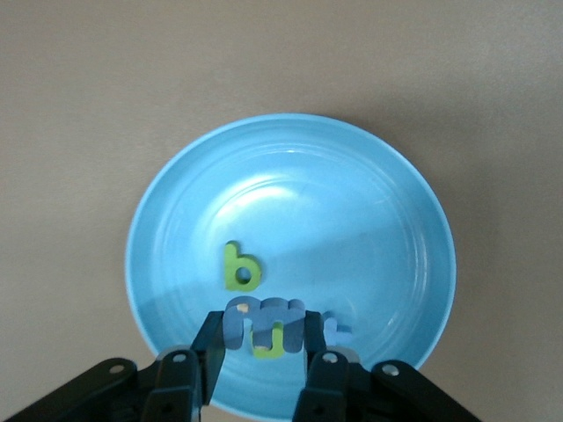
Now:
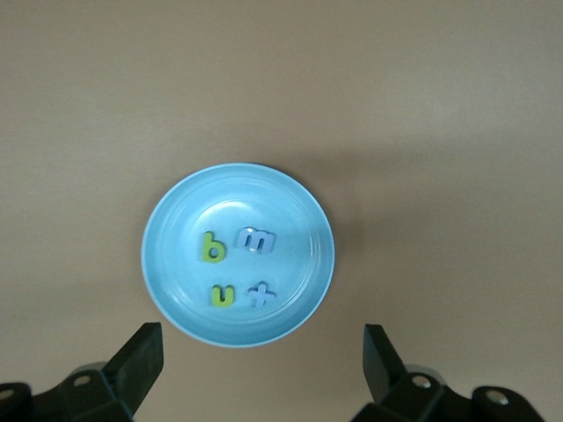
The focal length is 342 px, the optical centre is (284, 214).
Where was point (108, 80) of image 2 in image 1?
[38, 16]
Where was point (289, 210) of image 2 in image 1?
[362, 189]
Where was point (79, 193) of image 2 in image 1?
[34, 205]
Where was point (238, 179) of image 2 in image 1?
[267, 147]
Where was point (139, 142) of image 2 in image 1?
[104, 112]
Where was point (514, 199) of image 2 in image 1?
out of view
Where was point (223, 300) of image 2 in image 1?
[269, 346]
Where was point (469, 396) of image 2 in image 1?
on the gripper
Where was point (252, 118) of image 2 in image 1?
[276, 37]
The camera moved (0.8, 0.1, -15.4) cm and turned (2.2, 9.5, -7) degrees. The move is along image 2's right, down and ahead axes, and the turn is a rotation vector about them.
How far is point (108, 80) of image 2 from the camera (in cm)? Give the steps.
Match in image 1: (38, 16)
Lens distortion: small
With the camera's turn undone = (38, 16) rotated by (-2.2, -9.5, 7) degrees = (-22, -28)
Parallax in x = -22 − 108 = -130 px
Pixels from centre = -22 − 284 = -306 px
Depth = (focal length × move right − pixels from centre × move ahead) ÷ parallax = (342 × 0.8 − (-306) × (-15.4)) ÷ (-130) = (273.6 − 4712.4) ÷ (-130) = -4438.8 ÷ (-130) = 34.1 cm
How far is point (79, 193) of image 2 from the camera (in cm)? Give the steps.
Match in image 1: (34, 205)
Lens distortion: small
With the camera's turn undone = (34, 205) rotated by (-2.2, -9.5, 7) degrees = (-62, 179)
Parallax in x = -62 − 79 = -141 px
Pixels from centre = -62 − 284 = -346 px
Depth = (focal length × move right − pixels from centre × move ahead) ÷ parallax = (342 × 0.8 − (-346) × (-15.4)) ÷ (-141) = (273.6 − 5328.4) ÷ (-141) = -5054.8 ÷ (-141) = 35.8 cm
